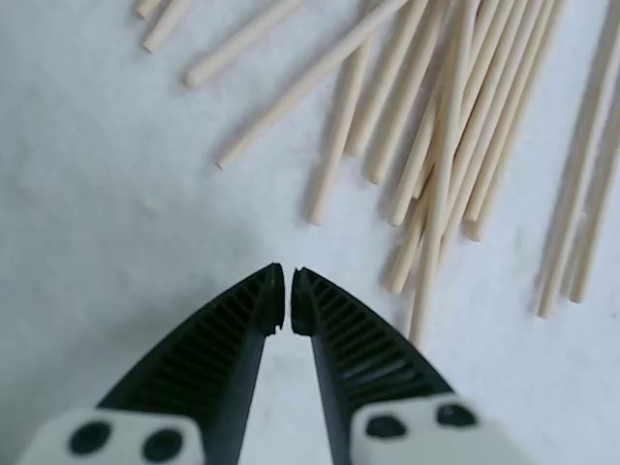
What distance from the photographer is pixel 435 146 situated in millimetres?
170

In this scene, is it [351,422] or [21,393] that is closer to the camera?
[351,422]

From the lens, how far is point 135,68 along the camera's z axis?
0.460 feet

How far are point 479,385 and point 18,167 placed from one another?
18.4cm

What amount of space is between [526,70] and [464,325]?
109 millimetres

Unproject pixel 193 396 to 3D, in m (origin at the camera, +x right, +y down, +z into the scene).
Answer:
(-0.022, 0.033, 0.085)

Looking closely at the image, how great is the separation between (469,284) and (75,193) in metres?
0.149

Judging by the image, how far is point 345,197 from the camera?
163 mm

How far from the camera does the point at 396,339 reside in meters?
0.101

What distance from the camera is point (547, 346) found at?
194mm

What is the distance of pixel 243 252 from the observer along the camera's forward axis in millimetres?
150

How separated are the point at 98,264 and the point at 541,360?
182 millimetres

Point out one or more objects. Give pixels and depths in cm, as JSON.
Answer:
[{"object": "chopsticks", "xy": [436, 145], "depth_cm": 16.9}]

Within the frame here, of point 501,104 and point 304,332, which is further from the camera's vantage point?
point 501,104

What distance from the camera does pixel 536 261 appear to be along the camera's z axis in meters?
0.192

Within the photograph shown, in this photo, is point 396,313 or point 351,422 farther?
point 396,313

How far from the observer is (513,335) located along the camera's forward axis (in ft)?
0.617

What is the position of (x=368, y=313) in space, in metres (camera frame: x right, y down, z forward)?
(0.016, 0.022, 0.110)
